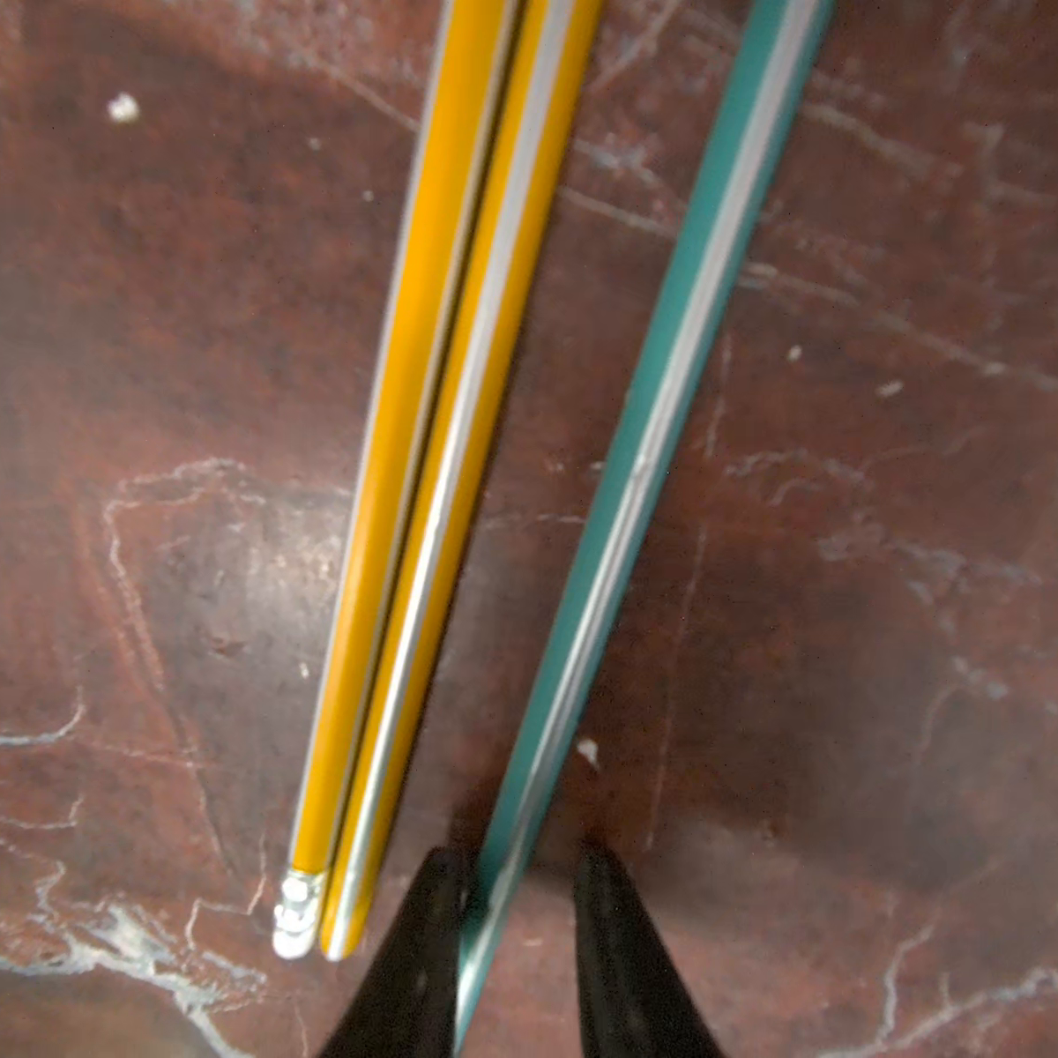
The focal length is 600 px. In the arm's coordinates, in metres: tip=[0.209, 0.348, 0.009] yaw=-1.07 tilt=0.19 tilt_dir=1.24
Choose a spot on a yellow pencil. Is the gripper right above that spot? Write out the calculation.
Yellow pencil: at (533, 148)
Spot straight below the gripper: (520, 871)
Offset right in the picture ≈ 0.001 m
Offset up in the picture ≈ 0.093 m
Picture right, in the arm's axes = (cos(yaw), sin(yaw)) = (cos(-1.07), sin(-1.07)) = (0.480, -0.877)
Picture up, in the arm's axes = (-sin(yaw), cos(yaw)) = (0.877, 0.480)
Move = offset right · picture right + offset up · picture up = 0.001 · (0.480, -0.877) + 0.093 · (0.877, 0.480) = (0.082, 0.044) m
Target = tip + move = (0.209, 0.348) + (0.082, 0.044) = (0.291, 0.392) m
Length of the move = √(0.082² + 0.044²) = 0.093 m
Lined up (within 0.02 m)? 0.093 ≥ 0.02, so no
